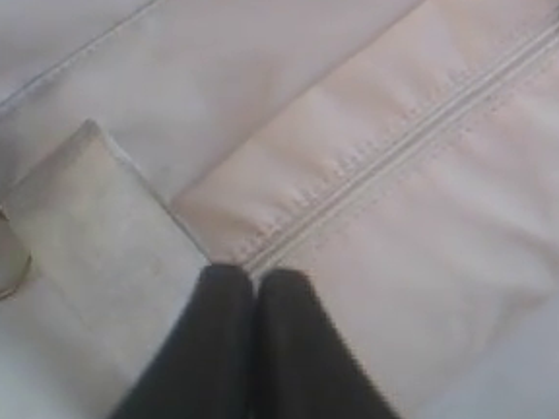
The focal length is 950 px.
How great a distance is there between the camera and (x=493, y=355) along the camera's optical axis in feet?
1.073

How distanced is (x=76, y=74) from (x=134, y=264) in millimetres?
71

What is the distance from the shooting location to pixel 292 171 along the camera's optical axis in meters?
0.291

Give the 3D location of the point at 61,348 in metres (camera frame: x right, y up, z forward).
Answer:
(-0.062, -0.039, 0.276)

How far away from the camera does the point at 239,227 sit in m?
0.288

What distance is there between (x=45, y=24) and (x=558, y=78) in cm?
16.2

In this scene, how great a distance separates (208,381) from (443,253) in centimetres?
20.2

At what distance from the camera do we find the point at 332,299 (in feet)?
0.926

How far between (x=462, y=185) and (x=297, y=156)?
50 mm

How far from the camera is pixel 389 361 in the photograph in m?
0.285

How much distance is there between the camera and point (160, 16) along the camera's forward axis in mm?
311

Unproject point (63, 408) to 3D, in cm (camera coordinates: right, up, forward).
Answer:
(-5.9, -5.4, 27.0)

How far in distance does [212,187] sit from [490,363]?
0.364 feet

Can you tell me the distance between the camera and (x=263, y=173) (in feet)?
0.961

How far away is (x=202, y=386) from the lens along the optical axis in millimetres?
89

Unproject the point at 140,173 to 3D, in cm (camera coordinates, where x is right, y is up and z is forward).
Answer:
(-4.2, 1.1, 29.1)

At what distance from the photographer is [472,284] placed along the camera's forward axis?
0.286 m

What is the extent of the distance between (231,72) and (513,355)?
13.1 centimetres
